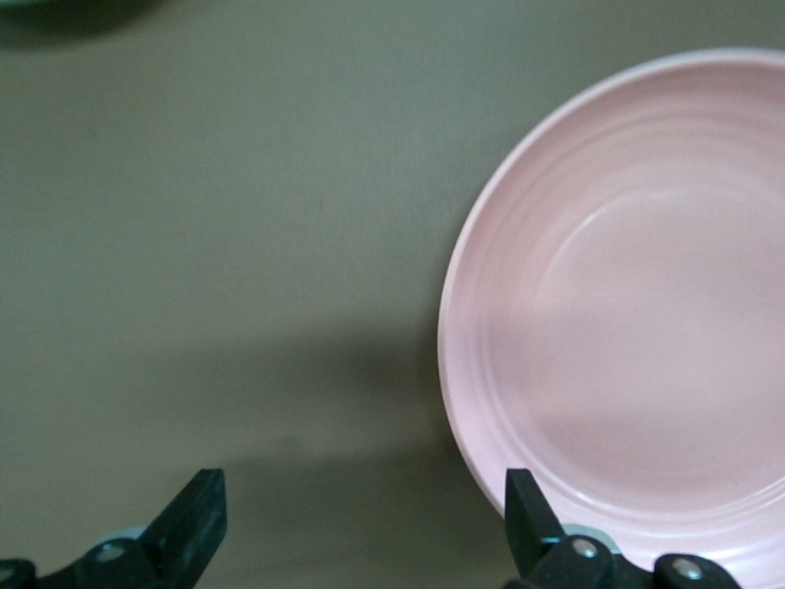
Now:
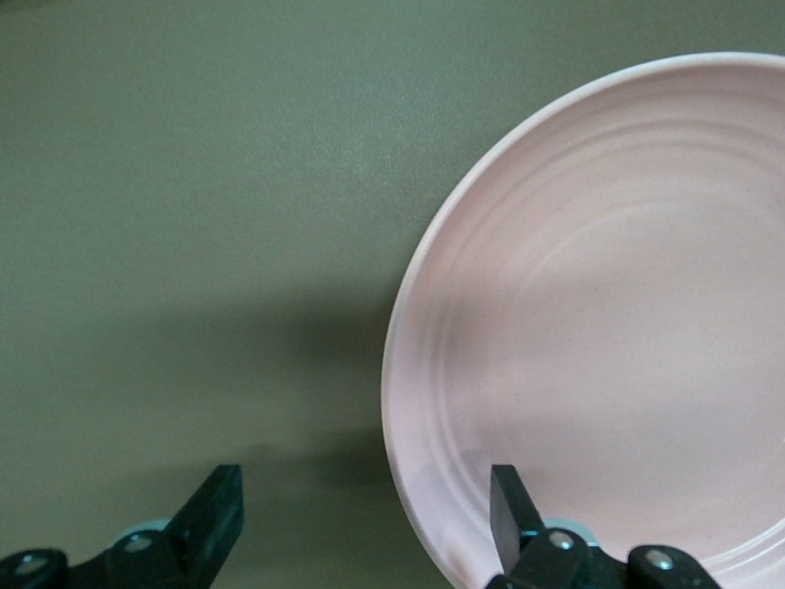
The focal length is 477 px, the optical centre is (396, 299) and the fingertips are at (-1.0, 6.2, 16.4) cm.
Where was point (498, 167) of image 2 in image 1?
[521, 164]
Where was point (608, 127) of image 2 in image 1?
[618, 121]
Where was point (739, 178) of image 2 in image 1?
[736, 160]
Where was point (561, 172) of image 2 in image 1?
[577, 163]
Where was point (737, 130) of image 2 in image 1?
[732, 118]
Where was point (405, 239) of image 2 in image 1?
[438, 251]
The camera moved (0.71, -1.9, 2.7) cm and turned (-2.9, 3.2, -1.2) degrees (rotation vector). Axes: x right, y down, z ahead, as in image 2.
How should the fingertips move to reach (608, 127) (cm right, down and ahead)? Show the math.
In image 1: (618, 121)
Lens distortion: small
Corrected for the turn = (618, 121) rotated by (2.9, -3.2, 1.2) degrees = (594, 102)
Parallax in y = 102 - 127 = -25 px
Pixels from centre = 102 - 299 = -197 px
Depth = (focal length * move down - pixels from centre * move ahead) / parallax = (477 * (-1.9) - (-197) * 2.7) / (-25) = (-906.3 - (-531.9)) / (-25) = -374.4 / (-25) = 15.0 cm
Right of the camera ≈ 6.8 cm
Down from the camera ≈ -5.5 cm
Offset = (right, down, depth) - fingertips = (6.8, -5.5, 15.0) - (-1.0, 6.2, 16.4) = (7.8, -11.7, -1.4) cm
Is that point where the fingertips would close? no
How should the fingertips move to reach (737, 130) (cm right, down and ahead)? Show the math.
In image 1: (732, 118)
Lens distortion: small
Corrected for the turn = (732, 118) rotated by (2.9, -3.2, 1.2) degrees = (704, 104)
Parallax in x = 704 - 737 = -33 px
Pixels from centre = 704 - 396 = 308 px
Depth = (focal length * move right - pixels from centre * move ahead) / parallax = (477 * 0.71 - 308 * 2.7) / (-33) = (338.67 - 831.6) / (-33) = -492.93 / (-33) = 14.9 cm
Right of the camera = (x - centre x) * depth / focal length = (737 - 396) * 14.9 / 477 = 10.7 cm
Down from the camera = (y - centre y) * depth / focal length = (130 - 299) * 14.9 / 477 = -5.3 cm
Offset = (right, down, depth) - fingertips = (10.7, -5.3, 14.9) - (-1.0, 6.2, 16.4) = (11.7, -11.5, -1.5) cm
Is that point where the fingertips would close? no
